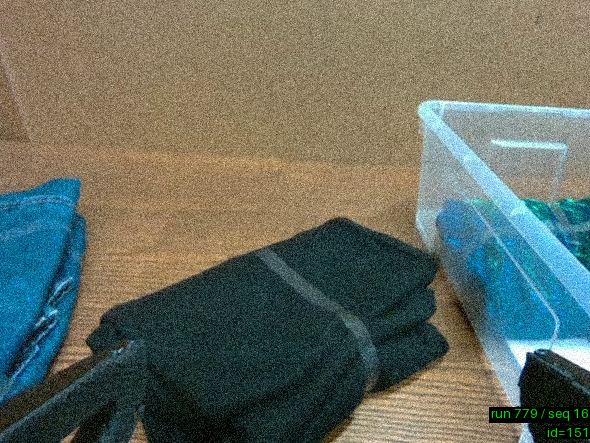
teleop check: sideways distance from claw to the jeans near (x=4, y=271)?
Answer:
0.242 m left
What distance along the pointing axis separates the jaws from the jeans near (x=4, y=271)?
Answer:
0.172 m
